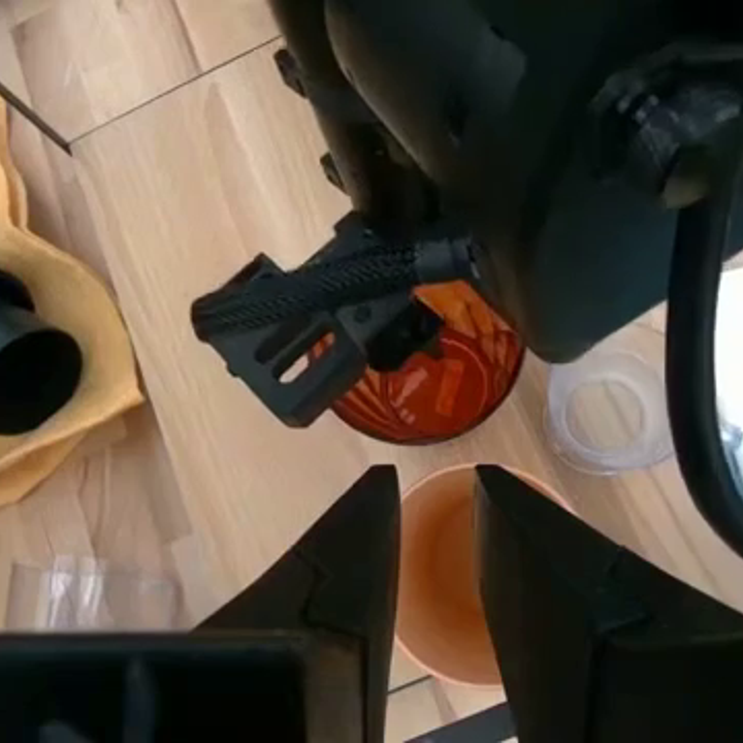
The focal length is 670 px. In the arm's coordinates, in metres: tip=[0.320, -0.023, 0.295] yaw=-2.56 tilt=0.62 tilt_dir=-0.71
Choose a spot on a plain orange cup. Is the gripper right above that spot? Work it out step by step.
Plain orange cup: pixel (448, 568)
Spot straight below the gripper: (497, 524)
Error right in the image: about -0.013 m
Error up in the image: about -0.019 m
Image right, in the arm's axes = (cos(yaw), sin(yaw)) = (cos(-2.56), sin(-2.56)) = (-0.836, -0.549)
Image up, in the arm's axes = (-sin(yaw), cos(yaw)) = (0.549, -0.836)
Move = error right * image right + error up * image up = -0.013 * (-0.836, -0.549) + (-0.019) * (0.549, -0.836) = (0.000, 0.023) m
Target = tip + move = (0.320, -0.023) + (0.000, 0.023) = (0.320, 0.000) m
Distance to move = sqrt(0.000^2 + 0.023^2) = 0.023 m
Lined up (within 0.02 m)? 0.023 >= 0.02, so no
